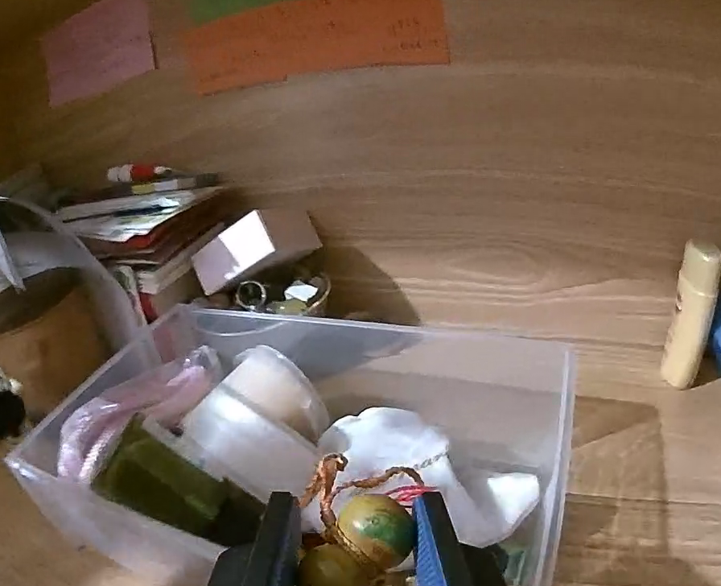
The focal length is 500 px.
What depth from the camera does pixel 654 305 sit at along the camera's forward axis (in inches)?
13.03

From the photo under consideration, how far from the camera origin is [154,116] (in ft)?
1.30

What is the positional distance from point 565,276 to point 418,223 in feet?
0.38

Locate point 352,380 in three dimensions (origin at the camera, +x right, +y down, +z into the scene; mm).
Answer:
(-5, 53, 299)

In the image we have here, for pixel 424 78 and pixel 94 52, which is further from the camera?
pixel 94 52

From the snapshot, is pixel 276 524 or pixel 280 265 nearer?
pixel 276 524

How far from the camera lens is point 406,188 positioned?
36.3 cm

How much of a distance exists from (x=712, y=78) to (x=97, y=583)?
48.9cm

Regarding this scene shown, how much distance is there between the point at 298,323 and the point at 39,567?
225mm

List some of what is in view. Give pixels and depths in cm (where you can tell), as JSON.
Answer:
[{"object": "gourd-shaped bead charm", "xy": [359, 551], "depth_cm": 10.5}, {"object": "clear container", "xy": [554, 414]}]

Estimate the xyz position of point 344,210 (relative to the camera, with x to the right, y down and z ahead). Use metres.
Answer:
(-0.012, -0.065, 0.387)

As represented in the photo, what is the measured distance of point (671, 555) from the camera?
18.8 centimetres

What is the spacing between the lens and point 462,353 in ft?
0.85

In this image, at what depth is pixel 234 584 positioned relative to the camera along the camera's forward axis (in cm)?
7.8

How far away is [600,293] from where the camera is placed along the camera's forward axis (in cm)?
34.5

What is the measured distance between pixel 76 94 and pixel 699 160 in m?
0.53

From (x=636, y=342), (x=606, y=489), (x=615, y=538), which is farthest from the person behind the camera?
(x=636, y=342)

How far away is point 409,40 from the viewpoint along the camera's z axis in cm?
31.2
